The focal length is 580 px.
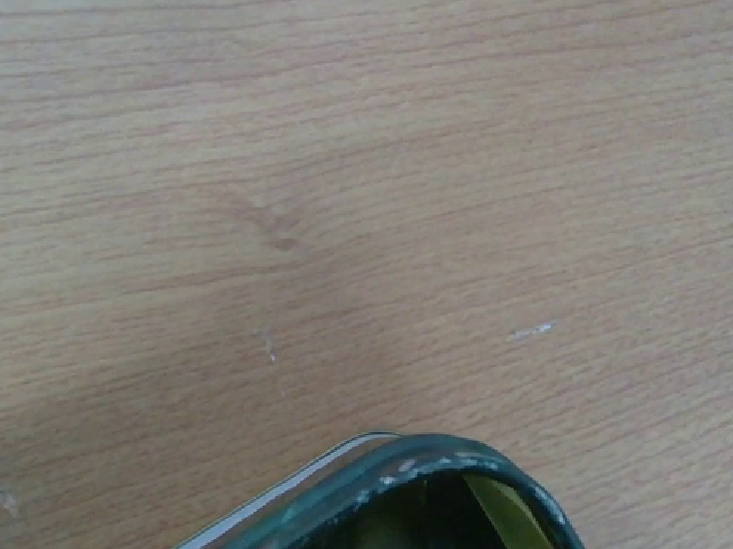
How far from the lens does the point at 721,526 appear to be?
0.11m

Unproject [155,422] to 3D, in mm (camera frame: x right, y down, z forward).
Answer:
(-38, 27, 105)

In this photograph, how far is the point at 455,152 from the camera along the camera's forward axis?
12.4 cm

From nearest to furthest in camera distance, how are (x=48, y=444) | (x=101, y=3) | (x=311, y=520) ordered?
(x=311, y=520)
(x=48, y=444)
(x=101, y=3)

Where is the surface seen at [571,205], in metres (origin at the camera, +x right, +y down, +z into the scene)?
(0.044, -0.015, 0.124)

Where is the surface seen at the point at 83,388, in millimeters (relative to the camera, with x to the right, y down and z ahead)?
(-51, 21, 105)

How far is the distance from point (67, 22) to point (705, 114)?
5.59 inches

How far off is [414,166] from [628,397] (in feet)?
0.21

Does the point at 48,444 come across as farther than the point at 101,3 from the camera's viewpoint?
No

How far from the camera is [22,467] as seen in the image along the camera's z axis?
0.10m

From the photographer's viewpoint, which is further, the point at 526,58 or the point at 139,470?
the point at 526,58

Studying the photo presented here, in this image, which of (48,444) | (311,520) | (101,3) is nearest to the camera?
(311,520)

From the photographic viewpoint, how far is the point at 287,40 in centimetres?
12.6

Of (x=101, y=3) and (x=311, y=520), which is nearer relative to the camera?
(x=311, y=520)

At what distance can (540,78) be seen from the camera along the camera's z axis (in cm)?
13.1

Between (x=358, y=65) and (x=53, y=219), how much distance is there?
0.07m

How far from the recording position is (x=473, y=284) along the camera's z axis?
11.8 centimetres

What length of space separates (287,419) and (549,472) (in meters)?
0.05

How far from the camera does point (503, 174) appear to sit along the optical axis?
124 mm

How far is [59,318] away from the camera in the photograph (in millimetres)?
107

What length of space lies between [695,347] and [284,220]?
0.09 m

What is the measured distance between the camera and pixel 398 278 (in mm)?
116
